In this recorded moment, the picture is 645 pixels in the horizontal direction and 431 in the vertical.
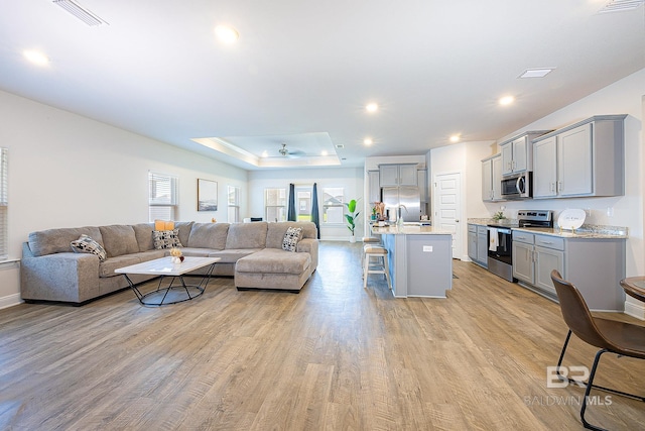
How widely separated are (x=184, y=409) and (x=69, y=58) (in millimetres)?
3195

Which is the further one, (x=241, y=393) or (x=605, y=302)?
(x=605, y=302)

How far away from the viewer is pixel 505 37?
223 cm

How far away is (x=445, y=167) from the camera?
245 inches

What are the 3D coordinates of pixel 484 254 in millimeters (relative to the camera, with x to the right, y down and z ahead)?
(3089, 751, 5051)

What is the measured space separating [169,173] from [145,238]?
183 centimetres

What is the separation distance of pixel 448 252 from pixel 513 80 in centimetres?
216

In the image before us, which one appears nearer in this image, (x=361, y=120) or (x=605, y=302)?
(x=605, y=302)

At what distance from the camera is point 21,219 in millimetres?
3383

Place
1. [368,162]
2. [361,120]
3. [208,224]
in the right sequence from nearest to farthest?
1. [361,120]
2. [208,224]
3. [368,162]

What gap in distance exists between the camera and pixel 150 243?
4.81 meters

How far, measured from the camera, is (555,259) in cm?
330

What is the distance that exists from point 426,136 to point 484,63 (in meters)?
2.83

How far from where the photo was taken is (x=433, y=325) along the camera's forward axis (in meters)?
2.70

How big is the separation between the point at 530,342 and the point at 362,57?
3.01 metres

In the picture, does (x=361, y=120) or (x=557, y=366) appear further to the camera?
(x=361, y=120)

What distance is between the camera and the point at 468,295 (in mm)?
3629

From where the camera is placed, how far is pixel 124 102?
353cm

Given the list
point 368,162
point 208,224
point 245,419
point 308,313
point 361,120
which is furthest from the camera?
point 368,162

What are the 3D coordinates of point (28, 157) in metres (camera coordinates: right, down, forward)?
(-3.83, -0.75, 3.45)

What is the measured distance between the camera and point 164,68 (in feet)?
8.82

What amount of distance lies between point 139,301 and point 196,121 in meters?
2.82

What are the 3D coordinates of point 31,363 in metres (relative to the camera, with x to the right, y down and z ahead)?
(-2.23, 1.14, 2.03)
